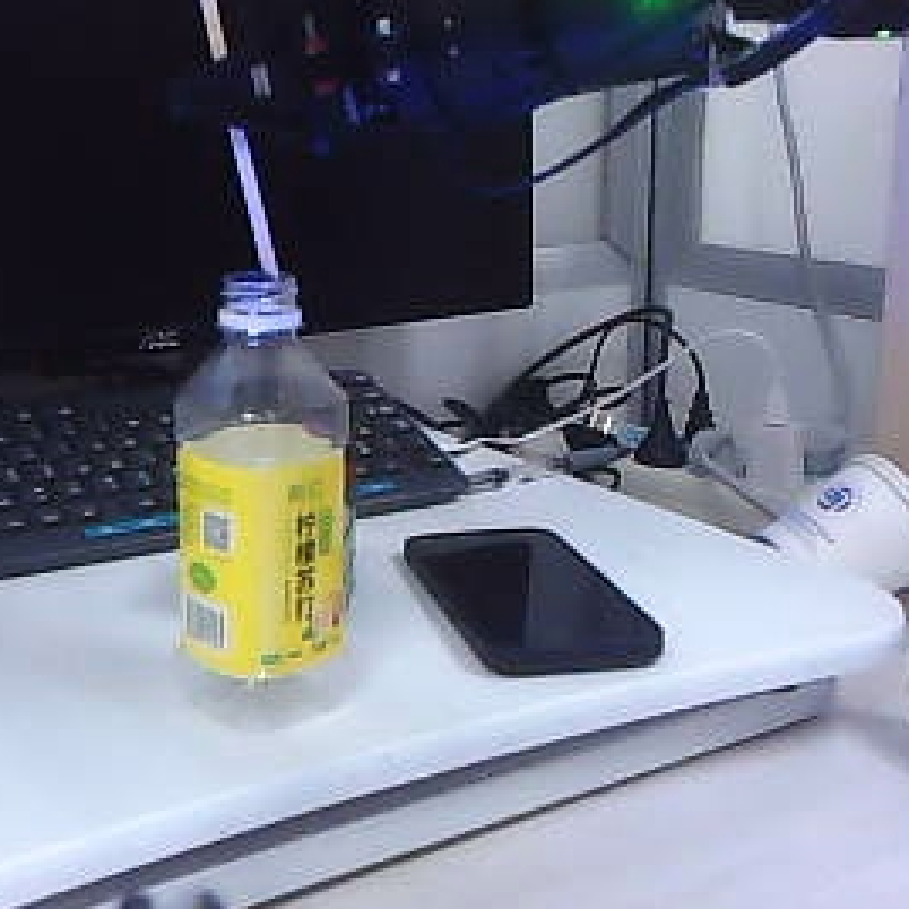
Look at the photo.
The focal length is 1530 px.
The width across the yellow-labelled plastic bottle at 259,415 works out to 6.6 centimeters.
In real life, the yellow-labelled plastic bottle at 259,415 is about 15.6 centimeters long.
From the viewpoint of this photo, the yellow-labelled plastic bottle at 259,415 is 58.2 centimeters away.
